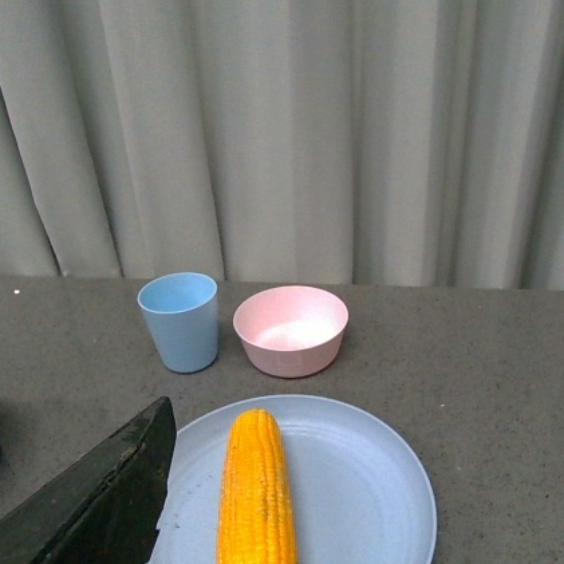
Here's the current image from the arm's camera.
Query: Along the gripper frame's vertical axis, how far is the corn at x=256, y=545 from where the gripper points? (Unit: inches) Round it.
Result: It's 9 in down in the gripper's frame.
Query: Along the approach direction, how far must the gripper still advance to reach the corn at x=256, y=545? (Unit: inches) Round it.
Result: 5 in ahead.
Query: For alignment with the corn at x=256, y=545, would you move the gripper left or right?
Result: The answer is left.
